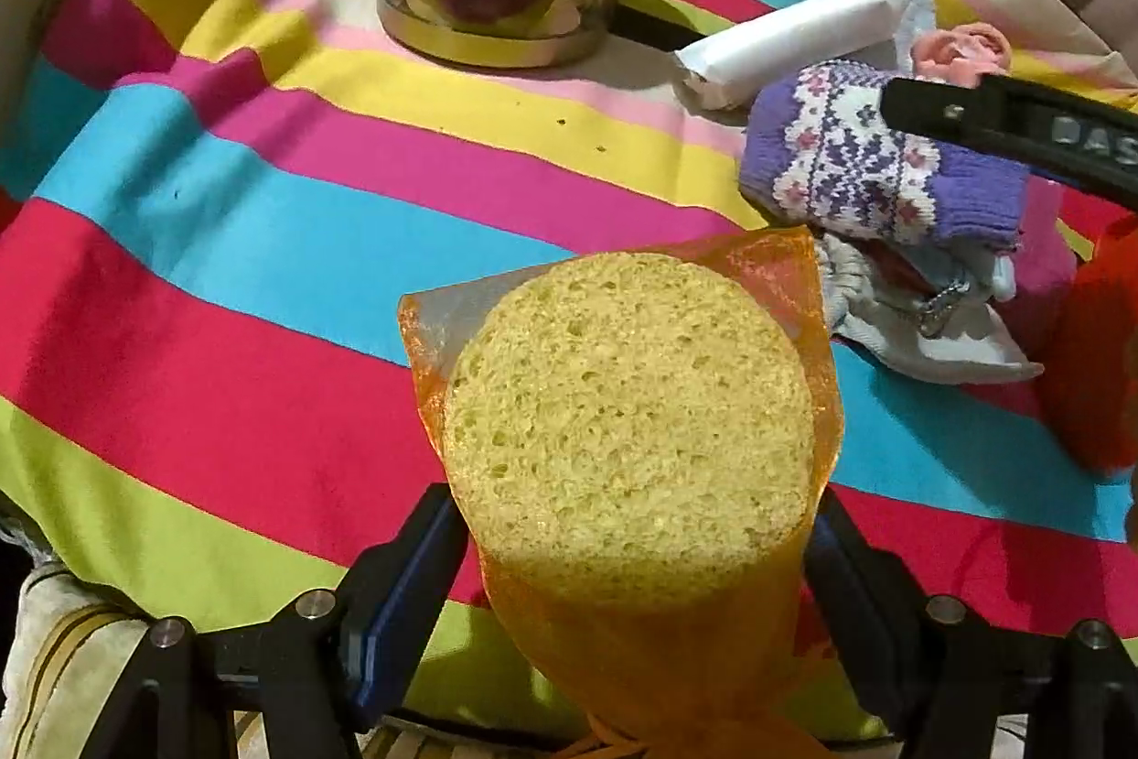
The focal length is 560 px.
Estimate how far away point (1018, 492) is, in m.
0.232
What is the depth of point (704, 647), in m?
0.097
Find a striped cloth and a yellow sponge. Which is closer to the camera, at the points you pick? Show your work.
Striped cloth: at (272, 258), depth ≈ 17.2 cm
Yellow sponge: at (629, 406), depth ≈ 10.8 cm
Compare the depths: 10.8 < 17.2
Closer: yellow sponge
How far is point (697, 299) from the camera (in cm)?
11.9
